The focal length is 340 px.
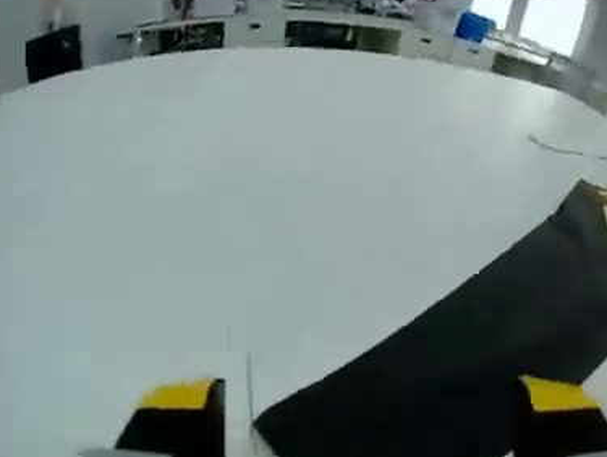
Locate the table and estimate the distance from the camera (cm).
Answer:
(156, 182), 31.9 cm

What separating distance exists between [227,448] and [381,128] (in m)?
0.407

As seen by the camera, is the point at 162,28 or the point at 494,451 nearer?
the point at 494,451

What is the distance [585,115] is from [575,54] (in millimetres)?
4916

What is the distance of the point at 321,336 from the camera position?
0.193 metres

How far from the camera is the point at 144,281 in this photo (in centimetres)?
22.2

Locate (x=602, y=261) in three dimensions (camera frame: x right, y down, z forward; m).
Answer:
(0.290, 0.031, 0.238)

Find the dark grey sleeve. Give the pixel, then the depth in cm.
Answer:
(463, 345), 18.1 cm

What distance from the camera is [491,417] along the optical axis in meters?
0.143

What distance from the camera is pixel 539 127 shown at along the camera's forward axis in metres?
0.542

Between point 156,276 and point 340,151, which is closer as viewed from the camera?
point 156,276

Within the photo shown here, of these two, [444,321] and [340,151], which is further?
[340,151]

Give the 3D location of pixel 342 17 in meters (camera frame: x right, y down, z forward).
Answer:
(0.219, -1.549, 2.153)

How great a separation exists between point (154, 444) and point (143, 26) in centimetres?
246.2

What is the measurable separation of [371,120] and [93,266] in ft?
1.275

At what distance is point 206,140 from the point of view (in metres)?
0.395

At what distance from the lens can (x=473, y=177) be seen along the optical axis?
13.71 inches

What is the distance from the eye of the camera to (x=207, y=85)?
0.586 m

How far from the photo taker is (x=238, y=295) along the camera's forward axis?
0.215 meters
